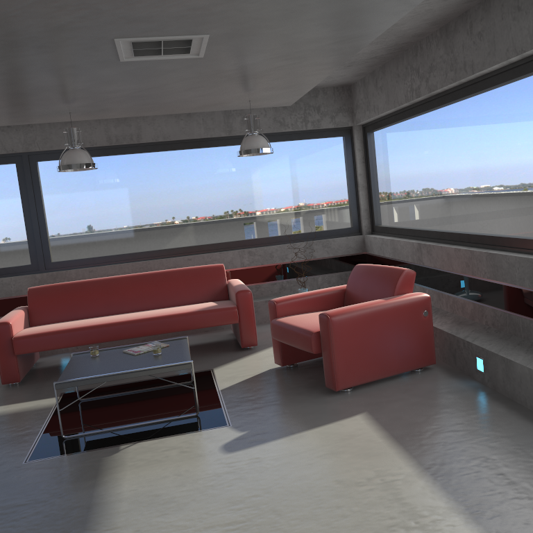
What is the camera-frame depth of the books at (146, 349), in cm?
535.0
